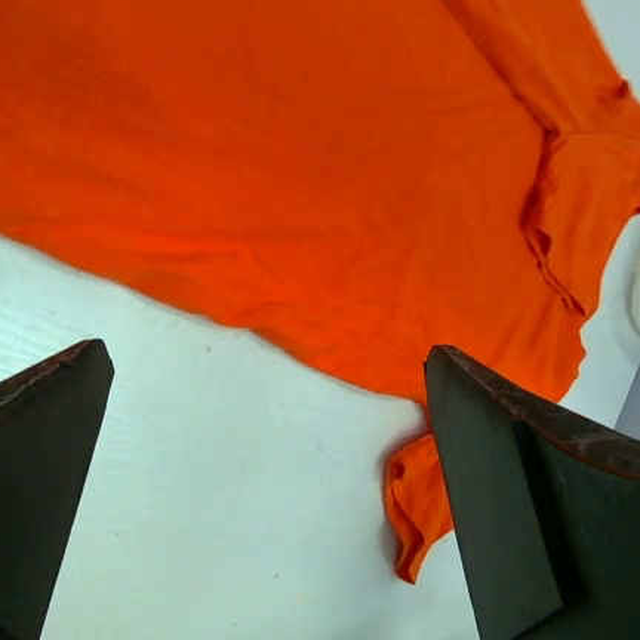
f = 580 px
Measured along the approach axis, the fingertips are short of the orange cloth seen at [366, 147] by 190 mm.
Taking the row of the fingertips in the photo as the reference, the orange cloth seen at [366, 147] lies above it.
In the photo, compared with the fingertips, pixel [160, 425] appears lower.
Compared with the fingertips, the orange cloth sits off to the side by 50 mm right.
